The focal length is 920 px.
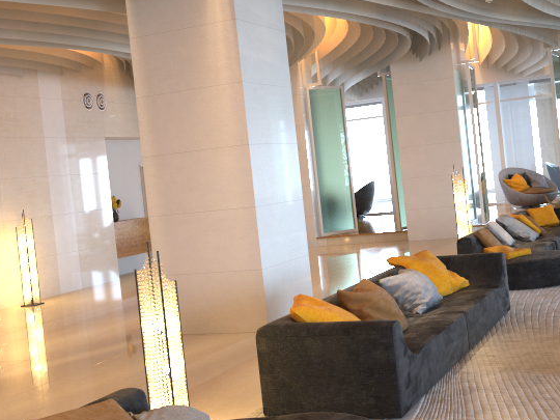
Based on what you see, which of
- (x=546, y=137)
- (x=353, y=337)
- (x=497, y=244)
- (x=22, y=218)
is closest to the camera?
(x=353, y=337)

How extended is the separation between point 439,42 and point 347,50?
1885 mm

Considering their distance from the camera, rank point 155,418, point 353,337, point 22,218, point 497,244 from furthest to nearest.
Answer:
point 22,218 > point 497,244 > point 353,337 > point 155,418

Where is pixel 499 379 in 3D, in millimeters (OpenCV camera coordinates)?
(1464, 1127, 6187)

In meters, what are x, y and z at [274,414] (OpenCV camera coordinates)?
(-0.04, 1.27, 5.73)

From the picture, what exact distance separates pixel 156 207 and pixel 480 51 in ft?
51.3

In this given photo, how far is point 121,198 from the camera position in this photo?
58.7 ft

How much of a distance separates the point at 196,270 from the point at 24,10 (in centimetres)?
386

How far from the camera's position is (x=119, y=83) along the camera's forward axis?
679 inches

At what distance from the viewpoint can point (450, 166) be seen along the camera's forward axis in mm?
17987

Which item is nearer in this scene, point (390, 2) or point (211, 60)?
point (211, 60)

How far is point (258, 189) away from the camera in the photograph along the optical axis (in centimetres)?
922

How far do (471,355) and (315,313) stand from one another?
5.62 ft

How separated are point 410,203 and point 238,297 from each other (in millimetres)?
9627

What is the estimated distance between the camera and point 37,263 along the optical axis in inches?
577

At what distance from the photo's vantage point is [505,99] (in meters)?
25.0

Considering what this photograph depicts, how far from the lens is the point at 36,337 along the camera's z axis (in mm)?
10442

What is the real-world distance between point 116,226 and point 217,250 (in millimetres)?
7799

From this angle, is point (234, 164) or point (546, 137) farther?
point (546, 137)

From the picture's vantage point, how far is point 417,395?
5.71 m

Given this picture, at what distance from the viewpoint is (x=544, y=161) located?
24718mm

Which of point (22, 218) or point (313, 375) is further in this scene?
point (22, 218)

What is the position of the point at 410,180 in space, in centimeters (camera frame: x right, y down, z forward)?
(259, -58, 1833)
